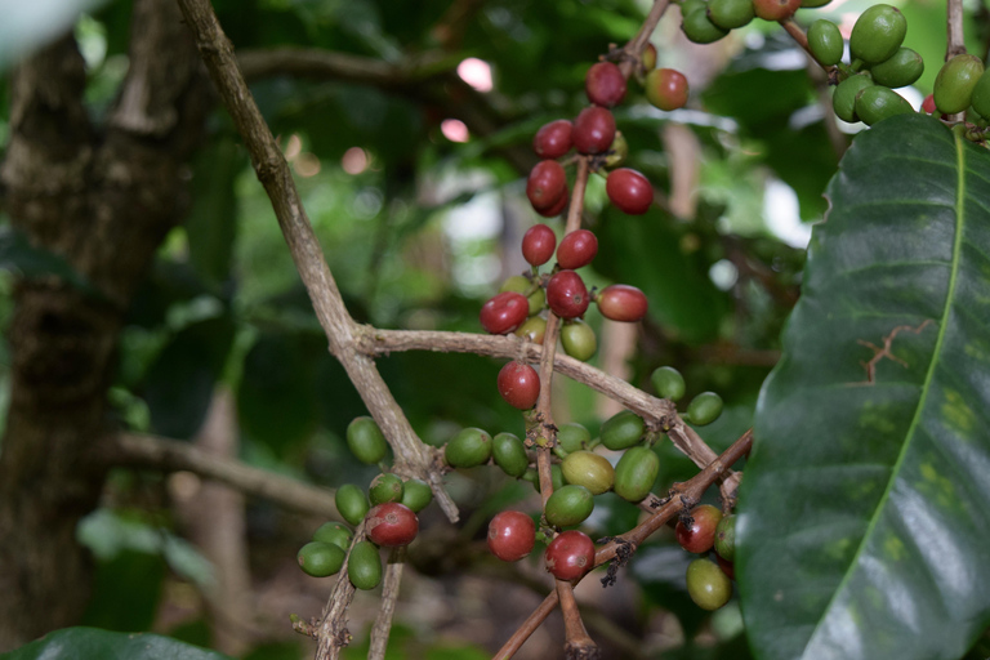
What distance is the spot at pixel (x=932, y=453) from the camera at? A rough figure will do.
It's roughly 21 centimeters from the lens.
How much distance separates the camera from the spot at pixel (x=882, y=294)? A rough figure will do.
The camera is 22 centimeters from the spot at pixel (x=882, y=294).
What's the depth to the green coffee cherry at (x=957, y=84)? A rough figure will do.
The green coffee cherry at (x=957, y=84) sits about 24 centimeters away.
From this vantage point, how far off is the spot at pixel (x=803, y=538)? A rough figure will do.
The camera is 20 centimeters from the spot at pixel (x=803, y=538).
